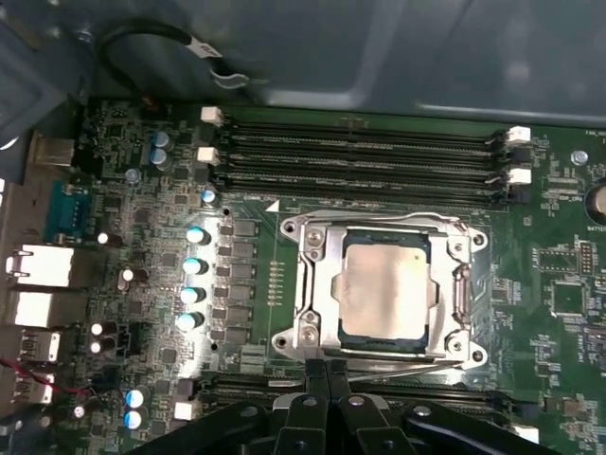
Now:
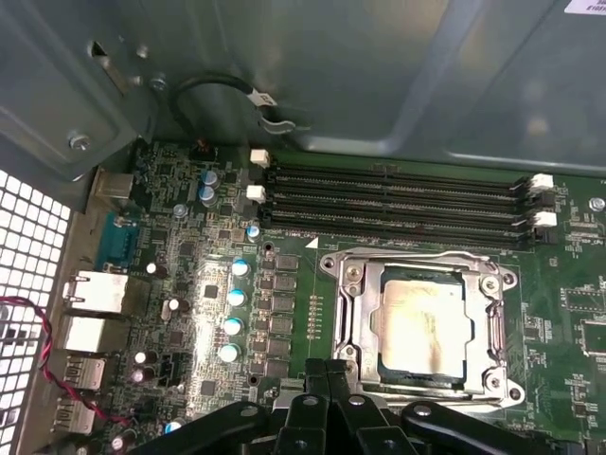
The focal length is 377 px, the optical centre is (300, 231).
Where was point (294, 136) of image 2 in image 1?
[253, 89]
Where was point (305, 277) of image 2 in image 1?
[265, 242]
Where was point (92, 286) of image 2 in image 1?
[36, 260]
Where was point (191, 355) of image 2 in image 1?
[151, 324]
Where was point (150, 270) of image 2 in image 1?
[101, 241]
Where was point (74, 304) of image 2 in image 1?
[20, 279]
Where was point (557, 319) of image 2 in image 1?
[527, 281]
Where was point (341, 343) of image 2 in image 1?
[301, 309]
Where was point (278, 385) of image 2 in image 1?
[239, 351]
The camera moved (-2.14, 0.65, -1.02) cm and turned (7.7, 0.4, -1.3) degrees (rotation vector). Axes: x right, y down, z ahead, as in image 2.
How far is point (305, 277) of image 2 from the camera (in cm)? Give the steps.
Match in image 1: (265, 242)
Lens distortion: small
Without the rotation = (265, 242) rotated by (-7.7, -0.4, 1.3) degrees = (261, 292)
Parallax in x = 261 − 305 = -44 px
Pixels from centre = 261 − 300 = -39 px
Depth = (focal length × move right − pixels from centre × move ahead) / parallax = (377 × (-2.14) − (-39) × (-1.02)) / (-44) = (-806.78 − 39.78) / (-44) = -846.56 / (-44) = 19.2 cm
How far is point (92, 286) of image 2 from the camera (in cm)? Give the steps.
Match in image 1: (36, 260)
Lens distortion: small
Without the rotation = (36, 260) rotated by (-7.7, -0.4, 1.3) degrees = (26, 306)
Parallax in x = 26 − 92 = -66 px
Pixels from centre = 26 − 300 = -274 px
Depth = (focal length × move right − pixels from centre × move ahead) / parallax = (377 × (-2.14) − (-274) × (-1.02)) / (-66) = (-806.78 − 279.48) / (-66) = -1086.26 / (-66) = 16.5 cm
